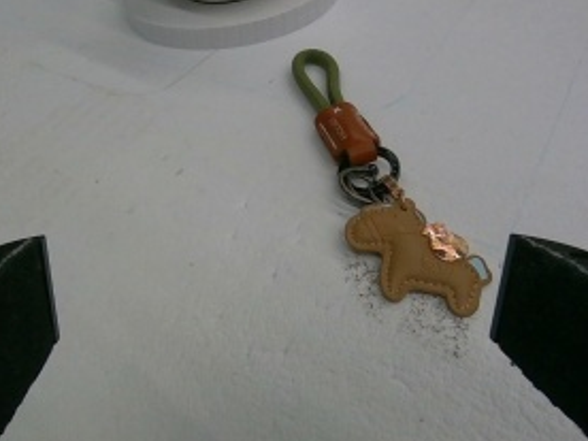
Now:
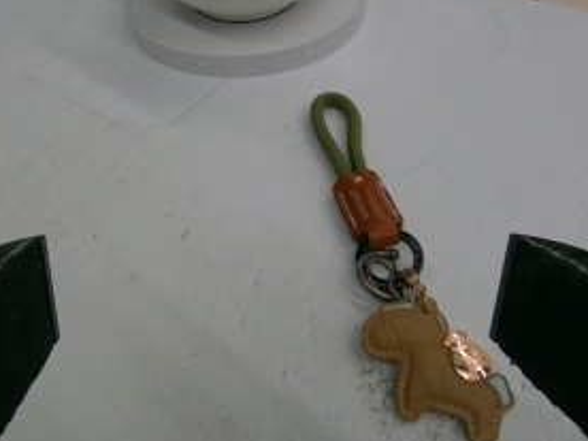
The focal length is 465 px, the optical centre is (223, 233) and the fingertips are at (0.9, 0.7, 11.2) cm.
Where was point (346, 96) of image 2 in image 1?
[324, 51]
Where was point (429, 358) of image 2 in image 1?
[409, 247]
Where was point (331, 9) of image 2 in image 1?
out of view
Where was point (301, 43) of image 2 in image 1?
[282, 12]
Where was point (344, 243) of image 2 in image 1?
[326, 167]
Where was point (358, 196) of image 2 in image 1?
[336, 122]
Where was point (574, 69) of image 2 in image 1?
[534, 17]
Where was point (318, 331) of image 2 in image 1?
[306, 237]
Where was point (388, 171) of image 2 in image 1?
[366, 108]
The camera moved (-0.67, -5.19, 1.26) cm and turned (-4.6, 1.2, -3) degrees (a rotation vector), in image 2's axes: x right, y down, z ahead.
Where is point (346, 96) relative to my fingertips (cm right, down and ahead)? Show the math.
Match in image 1: (324, 51)
Lens distortion: small
Without the rotation = (324, 51) rotated by (4.6, -1.2, 3) degrees = (328, 13)
Parallax in y = 13 - 96 = -83 px
Pixels from centre = 13 - 233 = -220 px
Depth = (focal length * move down - pixels from centre * move ahead) / parallax = (465 * (-5.19) - (-220) * 1.26) / (-83) = (-2413.35 - (-277.2)) / (-83) = -2136.15 / (-83) = 25.7 cm
Right of the camera = (x - centre x) * depth / focal length = (346 - 223) * 25.7 / 465 = 6.8 cm
Down from the camera = (y - centre y) * depth / focal length = (96 - 233) * 25.7 / 465 = -7.6 cm
Offset = (right, down, depth) - fingertips = (6.8, -7.6, 25.7) - (0.9, 0.7, 11.2) = (5.9, -8.3, 14.5) cm
Would closing now pinch that exact spot? no
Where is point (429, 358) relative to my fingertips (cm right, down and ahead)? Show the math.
Match in image 1: (409, 247)
Lens distortion: small
Without the rotation = (409, 247) rotated by (4.6, -1.2, 3) degrees = (398, 219)
Parallax in y = 219 - 358 = -139 px
Pixels from centre = 219 - 233 = -14 px
Depth = (focal length * move down - pixels from centre * move ahead) / parallax = (465 * (-5.19) - (-14) * 1.26) / (-139) = (-2413.35 - (-17.64)) / (-139) = -2395.71 / (-139) = 17.2 cm
Right of the camera = (x - centre x) * depth / focal length = (429 - 223) * 17.2 / 465 = 7.6 cm
Down from the camera = (y - centre y) * depth / focal length = (358 - 233) * 17.2 / 465 = 4.6 cm
Offset = (right, down, depth) - fingertips = (7.6, 4.6, 17.2) - (0.9, 0.7, 11.2) = (6.7, 3.9, 6.0) cm
Would closing now pinch that exact spot? no
